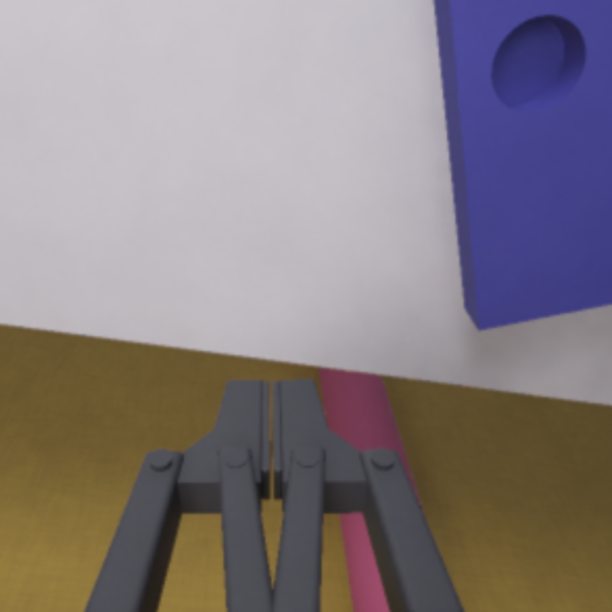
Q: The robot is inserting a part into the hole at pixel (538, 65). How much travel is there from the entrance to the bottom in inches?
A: 0.7
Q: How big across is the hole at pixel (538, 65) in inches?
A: 1.4
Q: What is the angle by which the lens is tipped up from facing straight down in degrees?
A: 31
